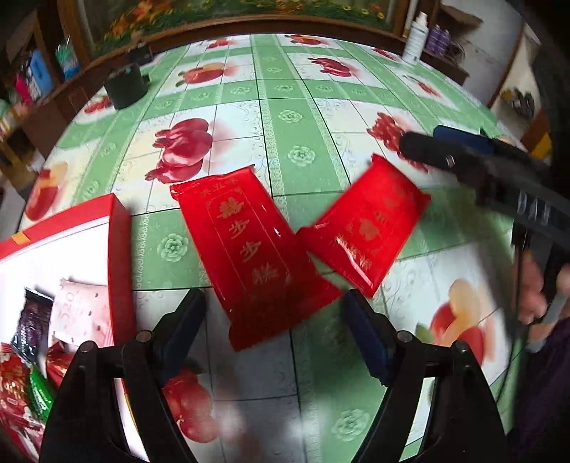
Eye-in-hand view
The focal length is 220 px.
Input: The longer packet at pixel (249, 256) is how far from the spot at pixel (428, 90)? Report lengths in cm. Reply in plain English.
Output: The distance from the spot at pixel (428, 90) to the longer packet at pixel (249, 256) is 45.8 cm.
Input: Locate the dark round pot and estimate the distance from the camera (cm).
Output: (125, 89), 20.0 cm
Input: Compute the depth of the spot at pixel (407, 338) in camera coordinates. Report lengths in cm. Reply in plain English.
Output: The distance from the camera to the spot at pixel (407, 338) is 6.8 cm.
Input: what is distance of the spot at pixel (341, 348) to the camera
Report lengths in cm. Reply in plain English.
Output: Relative to the camera, the spot at pixel (341, 348) sits at a depth of 10.6 cm.
